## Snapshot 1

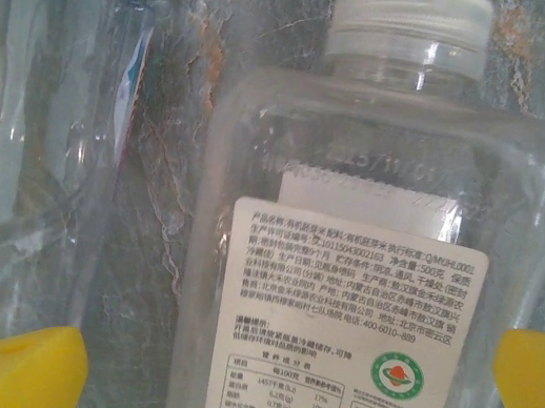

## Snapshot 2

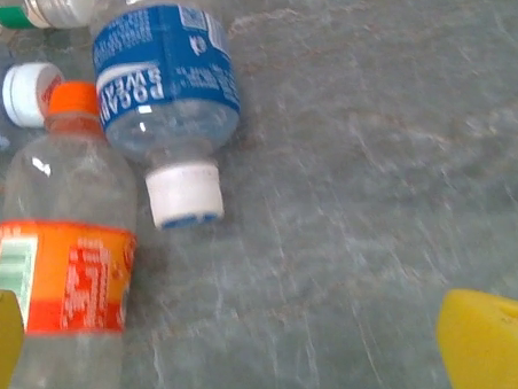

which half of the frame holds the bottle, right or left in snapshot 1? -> Right
